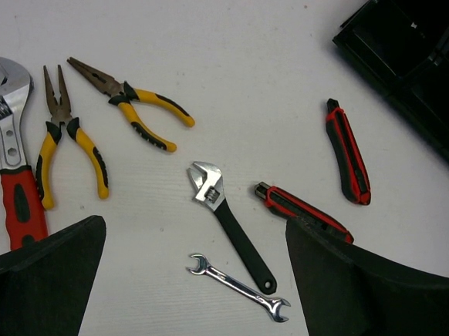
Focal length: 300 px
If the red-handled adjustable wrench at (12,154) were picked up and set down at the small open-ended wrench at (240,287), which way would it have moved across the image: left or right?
right
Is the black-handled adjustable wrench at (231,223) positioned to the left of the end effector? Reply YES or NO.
NO
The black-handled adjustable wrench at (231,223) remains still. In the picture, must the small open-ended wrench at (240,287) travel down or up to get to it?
up
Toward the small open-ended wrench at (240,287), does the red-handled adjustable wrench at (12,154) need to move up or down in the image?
down
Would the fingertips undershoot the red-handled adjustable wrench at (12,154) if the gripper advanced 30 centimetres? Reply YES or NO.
NO
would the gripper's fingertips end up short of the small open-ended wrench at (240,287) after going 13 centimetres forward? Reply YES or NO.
NO
